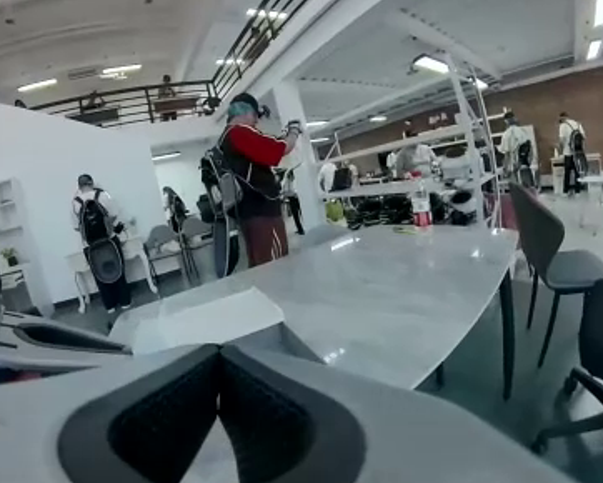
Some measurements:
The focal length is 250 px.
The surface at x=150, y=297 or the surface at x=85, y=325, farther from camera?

The surface at x=150, y=297

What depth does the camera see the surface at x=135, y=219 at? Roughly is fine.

9 feet

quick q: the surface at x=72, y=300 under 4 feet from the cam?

No

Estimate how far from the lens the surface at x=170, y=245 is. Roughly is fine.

10 feet

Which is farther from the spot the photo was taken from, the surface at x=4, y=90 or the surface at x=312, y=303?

The surface at x=4, y=90

